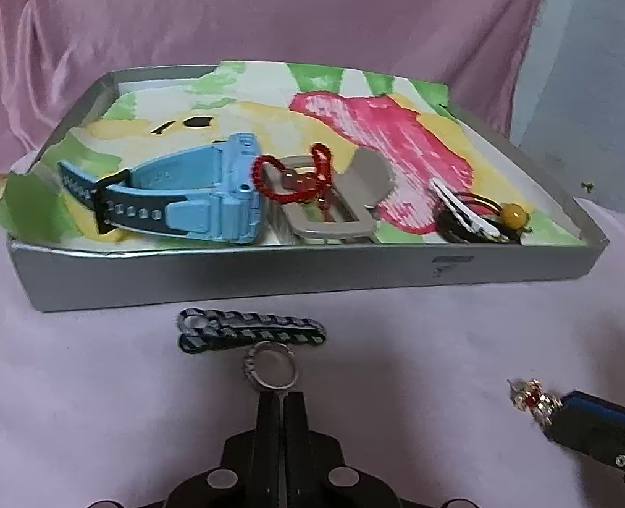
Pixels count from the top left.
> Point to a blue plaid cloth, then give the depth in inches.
I can't answer that: there isn't a blue plaid cloth in the photo.
> From the camera, how far is the curtain near (223, 0), in inches? Roughly is fine. Tell me briefly.
Roughly 29 inches.
> Which one is closer to the lens, the spot at pixel (435, 71) or the spot at pixel (109, 348), in this image? Answer in a sentence.
It looks like the spot at pixel (109, 348) is nearer.
